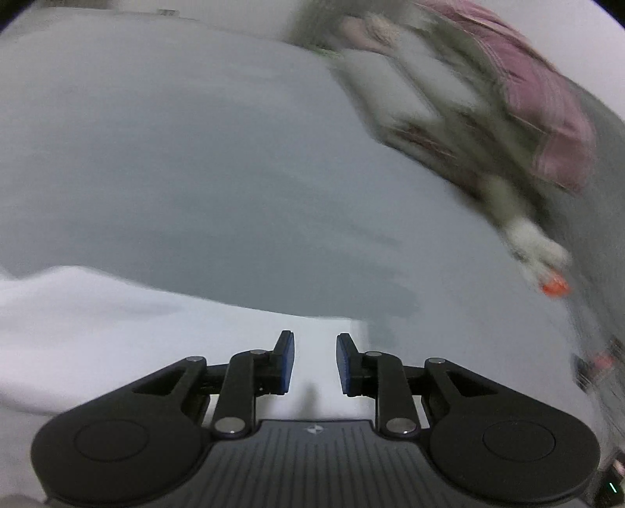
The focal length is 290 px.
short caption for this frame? Black gripper facing white cloth, fabric pile behind
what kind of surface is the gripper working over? It's over a broad, smooth grey surface.
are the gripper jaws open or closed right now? The jaws are open, with a clear gap between the two fingertips.
How far is the point at (195, 176) from where the picture was taken? approx. 29.6 cm
How long would a straight line from the point at (119, 301) to the point at (300, 217) be? approx. 21.9 cm
